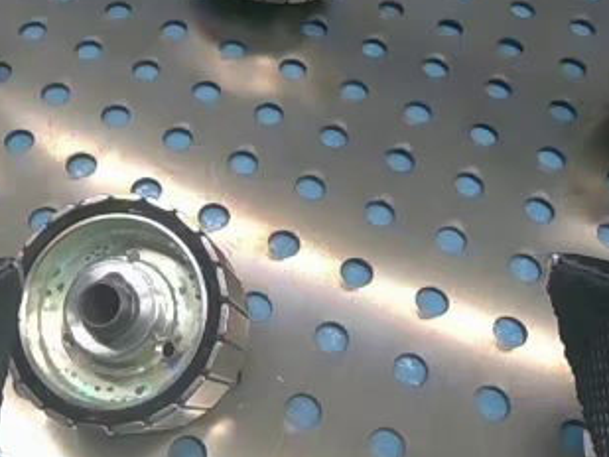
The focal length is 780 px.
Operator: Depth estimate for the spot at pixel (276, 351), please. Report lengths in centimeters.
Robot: Maybe 15.3 cm.
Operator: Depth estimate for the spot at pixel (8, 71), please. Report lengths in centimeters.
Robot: Maybe 18.1 cm.
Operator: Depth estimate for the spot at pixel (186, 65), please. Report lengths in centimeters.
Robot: Maybe 18.9 cm.
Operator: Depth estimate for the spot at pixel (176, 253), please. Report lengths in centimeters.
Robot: Maybe 13.0 cm.
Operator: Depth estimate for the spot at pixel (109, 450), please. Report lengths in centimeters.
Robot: Maybe 13.7 cm.
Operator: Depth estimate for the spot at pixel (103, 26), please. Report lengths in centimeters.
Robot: Maybe 19.2 cm.
